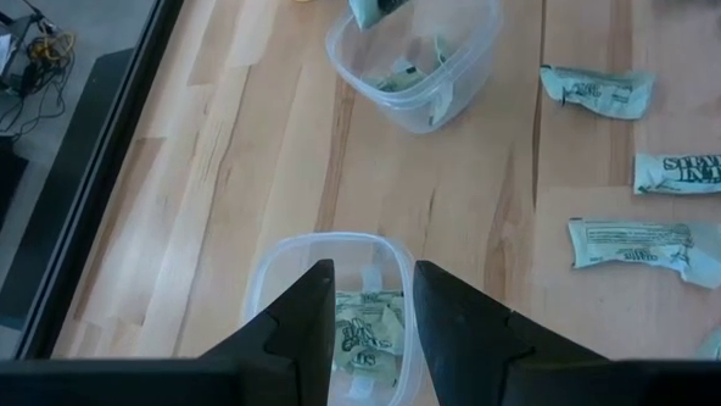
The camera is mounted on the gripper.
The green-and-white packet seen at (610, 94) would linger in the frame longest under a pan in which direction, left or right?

right

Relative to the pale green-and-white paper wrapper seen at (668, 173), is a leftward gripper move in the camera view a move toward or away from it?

away from

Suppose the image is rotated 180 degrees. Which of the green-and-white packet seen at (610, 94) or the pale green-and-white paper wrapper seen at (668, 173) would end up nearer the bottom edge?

the green-and-white packet

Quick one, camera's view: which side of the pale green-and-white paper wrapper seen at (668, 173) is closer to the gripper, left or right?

left

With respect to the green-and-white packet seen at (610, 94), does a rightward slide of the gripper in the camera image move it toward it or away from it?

toward it

